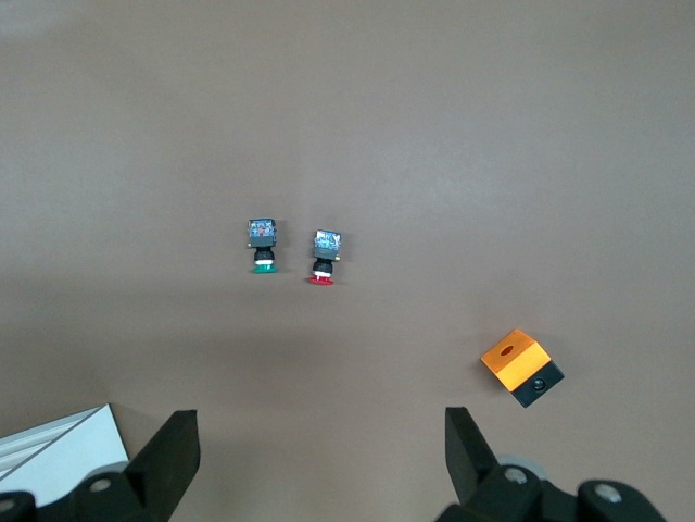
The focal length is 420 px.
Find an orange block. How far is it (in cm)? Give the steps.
Pixel: (517, 356)
Edges: (495, 375), (536, 341)
Span in the image = sqrt((536 - 495)^2 + (375 - 341)^2) = 53 px
Real span ≈ 7.2 cm
Distance from the camera = focal length * real span / span in the image = 420 * 7.2 / 53 = 57.1 cm
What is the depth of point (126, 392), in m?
0.662
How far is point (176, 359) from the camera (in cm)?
65.5
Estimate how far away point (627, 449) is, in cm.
65.3
